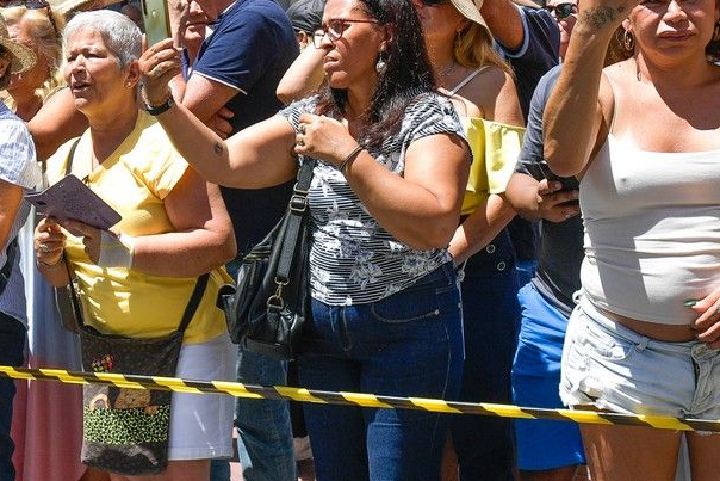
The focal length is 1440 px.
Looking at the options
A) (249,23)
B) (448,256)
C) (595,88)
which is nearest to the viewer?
(595,88)

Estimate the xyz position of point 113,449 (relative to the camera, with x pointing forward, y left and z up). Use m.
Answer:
(3.89, 0.67, -0.56)

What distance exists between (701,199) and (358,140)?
2.85 feet

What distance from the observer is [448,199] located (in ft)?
11.5

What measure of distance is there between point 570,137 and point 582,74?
167 millimetres

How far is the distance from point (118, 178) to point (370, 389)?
0.94m

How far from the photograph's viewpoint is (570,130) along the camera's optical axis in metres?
3.23

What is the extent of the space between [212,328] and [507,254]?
894 millimetres

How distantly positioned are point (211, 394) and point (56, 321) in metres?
0.95

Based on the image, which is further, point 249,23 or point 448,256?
point 249,23

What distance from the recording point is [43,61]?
497 cm

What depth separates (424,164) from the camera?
3.53m

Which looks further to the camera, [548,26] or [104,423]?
[548,26]

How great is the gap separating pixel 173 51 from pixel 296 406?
1.64 m

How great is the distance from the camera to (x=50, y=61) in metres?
5.09

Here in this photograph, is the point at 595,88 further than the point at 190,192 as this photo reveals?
No

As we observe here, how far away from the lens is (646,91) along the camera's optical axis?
3375 mm

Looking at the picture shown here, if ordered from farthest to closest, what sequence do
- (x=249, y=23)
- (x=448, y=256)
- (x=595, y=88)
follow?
(x=249, y=23)
(x=448, y=256)
(x=595, y=88)

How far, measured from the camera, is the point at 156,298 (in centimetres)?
394

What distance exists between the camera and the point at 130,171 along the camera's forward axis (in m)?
3.97

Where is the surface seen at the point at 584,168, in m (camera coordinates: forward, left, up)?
(3.36, -0.51, 0.17)

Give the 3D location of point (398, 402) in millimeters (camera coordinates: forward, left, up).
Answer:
(3537, -92, -392)

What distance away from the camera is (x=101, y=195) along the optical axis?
397cm
